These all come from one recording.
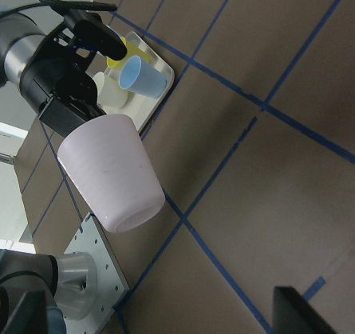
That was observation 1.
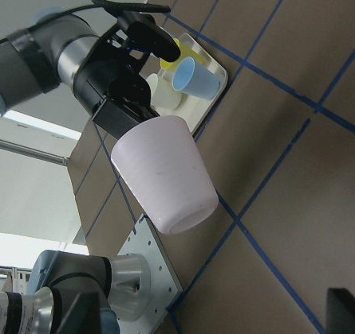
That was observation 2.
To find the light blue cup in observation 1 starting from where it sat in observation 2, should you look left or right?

Left

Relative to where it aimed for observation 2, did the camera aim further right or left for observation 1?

Right

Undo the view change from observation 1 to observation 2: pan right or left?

Right

